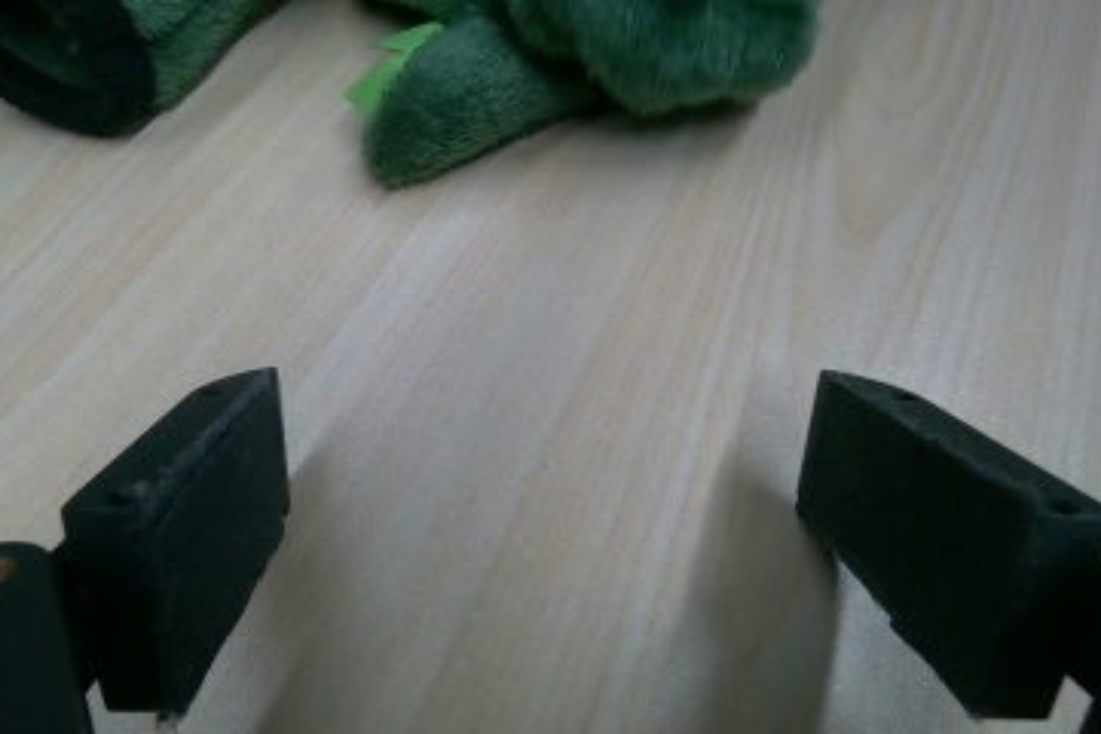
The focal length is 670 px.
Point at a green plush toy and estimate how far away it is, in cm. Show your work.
Location: (515, 65)
Edges: (350, 93), (769, 93)
Apparent size = 769 - 350 = 419 px
Real size ≈ 8.6 cm
Depth = focal length × real size / apparent size = 670 × 8.6 / 419 = 13.8 cm
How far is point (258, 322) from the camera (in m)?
0.119
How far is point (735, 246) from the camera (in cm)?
12.7
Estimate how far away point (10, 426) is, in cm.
10.9
